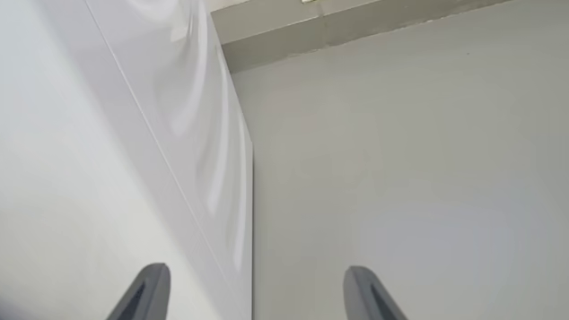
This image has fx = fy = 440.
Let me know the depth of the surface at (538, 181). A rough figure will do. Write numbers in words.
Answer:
Five hundred fifty-seven millimetres
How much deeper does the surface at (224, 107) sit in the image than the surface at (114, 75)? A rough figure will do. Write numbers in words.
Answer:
Two hundred ninety-six millimetres
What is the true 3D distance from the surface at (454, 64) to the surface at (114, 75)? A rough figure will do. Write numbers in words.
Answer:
Six hundred sixty-two millimetres
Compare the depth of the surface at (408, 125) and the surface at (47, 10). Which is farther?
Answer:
The surface at (408, 125)
